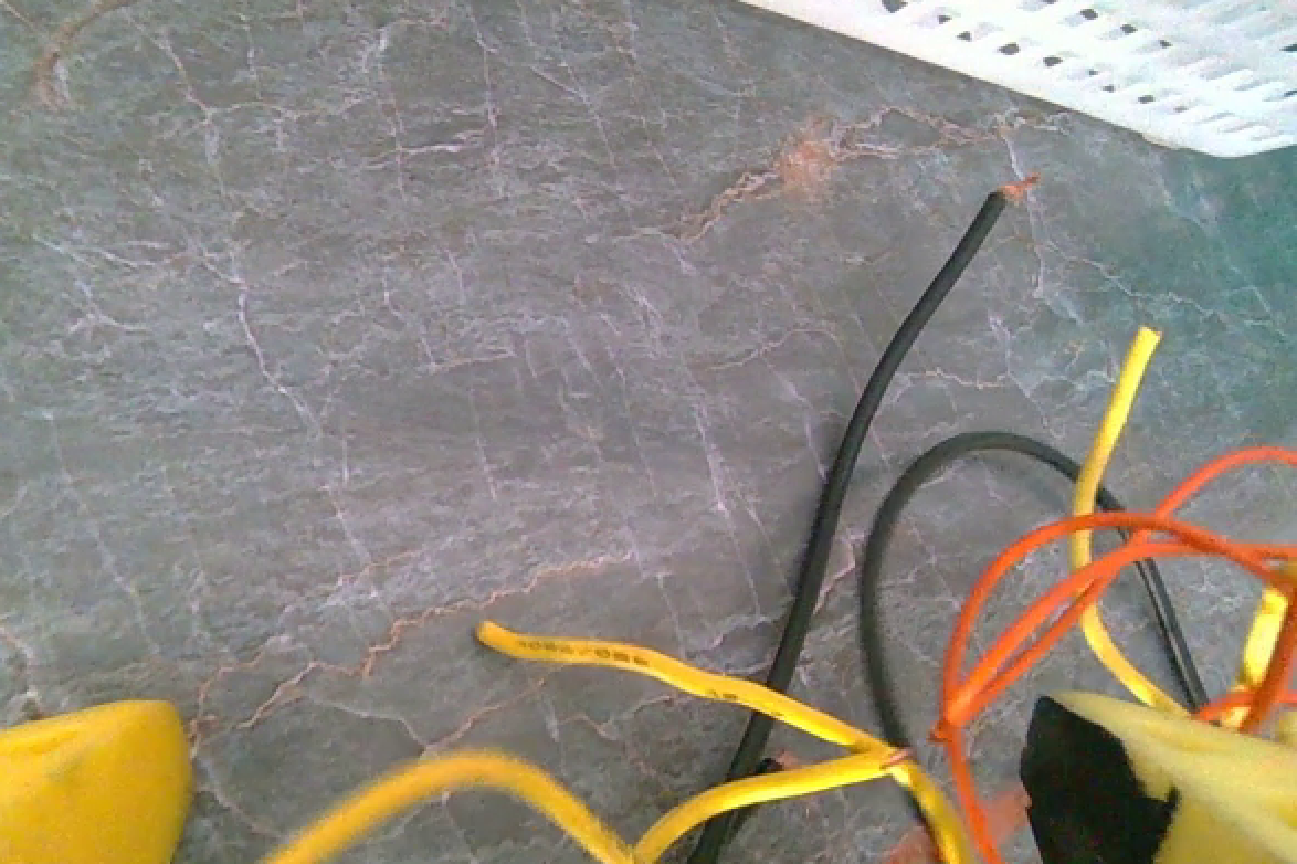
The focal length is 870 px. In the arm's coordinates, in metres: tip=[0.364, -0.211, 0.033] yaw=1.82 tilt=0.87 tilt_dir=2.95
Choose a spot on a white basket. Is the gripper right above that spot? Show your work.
White basket: at (1132, 9)
Going straight down, the gripper lands at: (513, 737)
Gap right in the image ≈ 0.094 m
Gap up in the image ≈ 0.117 m
Image right, in the arm's axes = (cos(yaw), sin(yaw)) = (cos(1.82), sin(1.82)) = (-0.247, 0.969)
Image up, in the arm's axes = (-sin(yaw), cos(yaw)) = (-0.969, -0.247)
Move = gap right × image right + gap up × image up = 0.094 × (-0.247, 0.969) + 0.117 × (-0.969, -0.247) = (-0.137, 0.062) m
Goal = tip + move = (0.364, -0.211) + (-0.137, 0.062) = (0.227, -0.149) m
Length of the move = √((-0.137)² + 0.062²) = 0.150 m
Lined up (within 0.02 m)? 0.150 ≥ 0.02, so no
